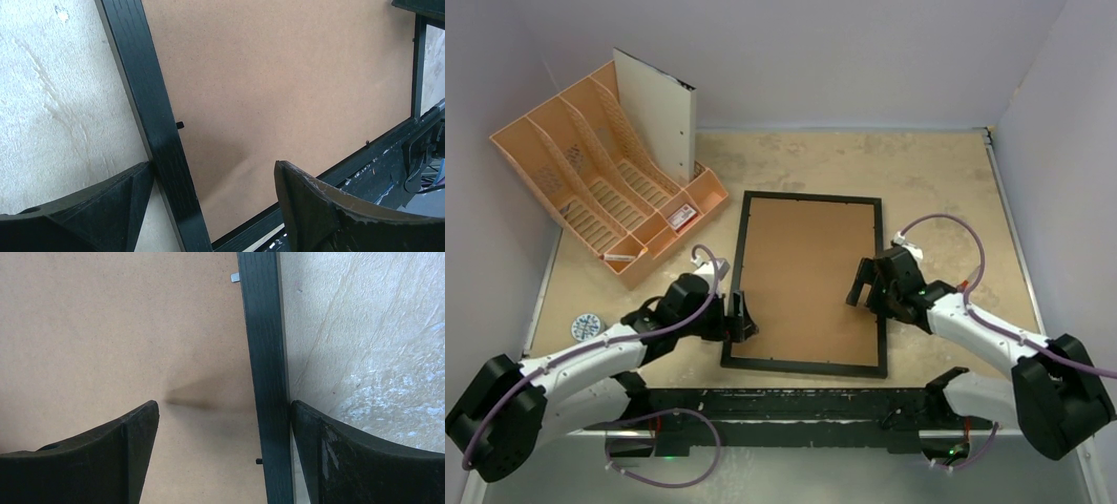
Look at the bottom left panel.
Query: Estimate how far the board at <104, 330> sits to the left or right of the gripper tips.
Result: The left-right offset of the board at <104, 330> with respect to the end effector is 0.082 metres left.
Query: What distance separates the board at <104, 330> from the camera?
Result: The distance from the camera to the board at <104, 330> comes out to 0.156 metres.
